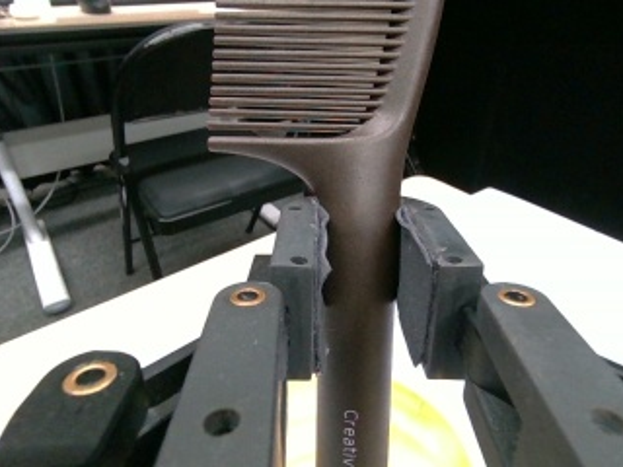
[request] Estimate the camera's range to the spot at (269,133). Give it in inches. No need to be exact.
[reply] 4 in
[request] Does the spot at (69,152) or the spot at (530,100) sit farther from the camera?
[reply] the spot at (69,152)
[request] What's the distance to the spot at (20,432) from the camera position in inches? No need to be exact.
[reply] 2 in
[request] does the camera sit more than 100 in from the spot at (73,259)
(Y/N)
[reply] N
